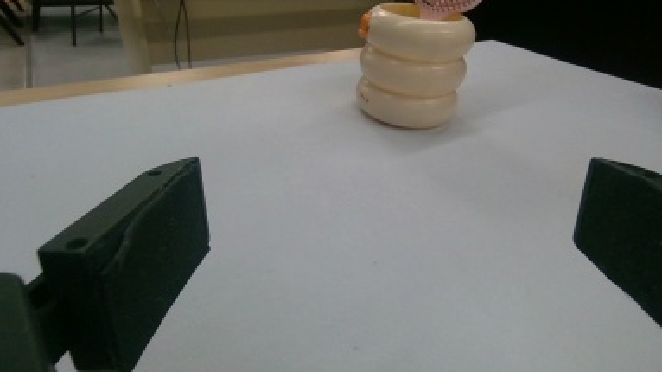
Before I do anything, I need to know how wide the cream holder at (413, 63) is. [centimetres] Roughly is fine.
~10 cm
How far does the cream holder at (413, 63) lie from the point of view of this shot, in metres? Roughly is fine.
~0.33 m
